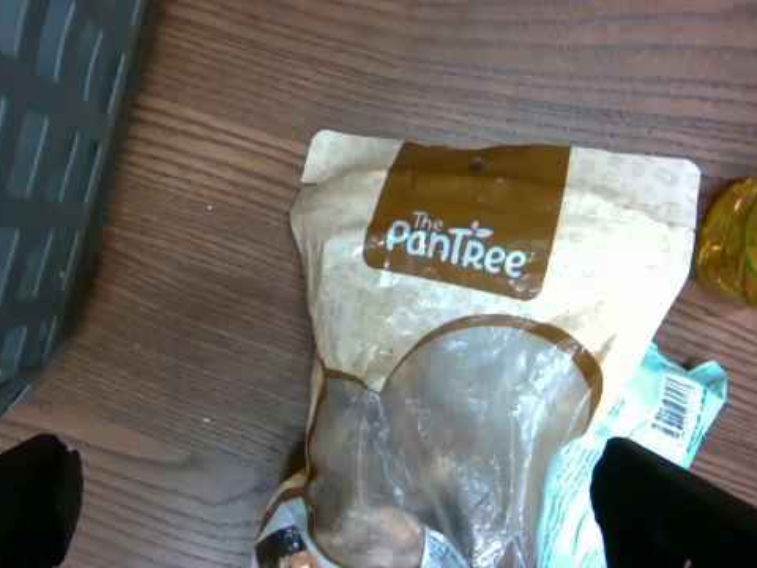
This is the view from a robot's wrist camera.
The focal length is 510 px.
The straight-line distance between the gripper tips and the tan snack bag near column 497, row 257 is 12.9 cm.
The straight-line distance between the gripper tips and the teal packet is 19.1 cm.
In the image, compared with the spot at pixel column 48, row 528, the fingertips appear higher.
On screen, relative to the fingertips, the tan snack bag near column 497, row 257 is higher.
